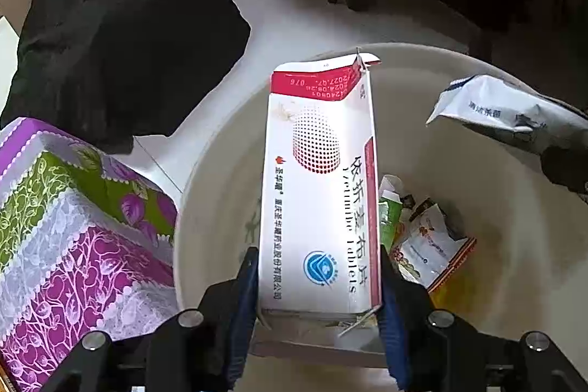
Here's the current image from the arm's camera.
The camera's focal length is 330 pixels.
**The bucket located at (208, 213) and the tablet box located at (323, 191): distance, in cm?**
7.3

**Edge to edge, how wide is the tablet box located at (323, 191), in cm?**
4.1

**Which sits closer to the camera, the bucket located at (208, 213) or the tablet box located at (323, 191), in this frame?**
tablet box

